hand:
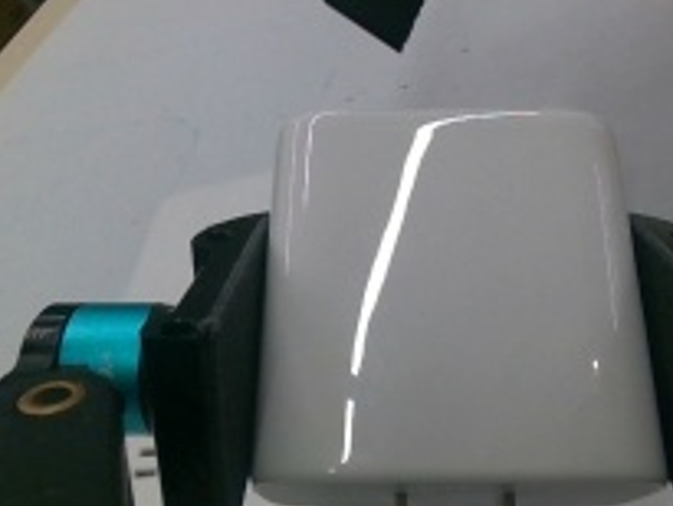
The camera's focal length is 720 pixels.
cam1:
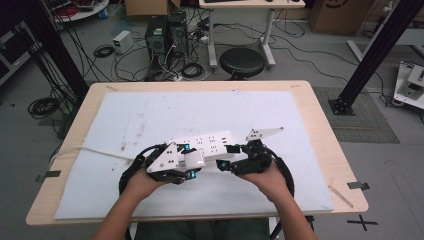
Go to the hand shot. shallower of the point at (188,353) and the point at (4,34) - the point at (188,353)
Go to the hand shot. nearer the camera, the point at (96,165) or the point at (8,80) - the point at (96,165)
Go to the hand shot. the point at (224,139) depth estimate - 35.6 centimeters
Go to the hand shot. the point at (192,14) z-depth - 46.8 centimeters
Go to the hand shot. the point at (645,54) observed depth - 28.2 centimeters
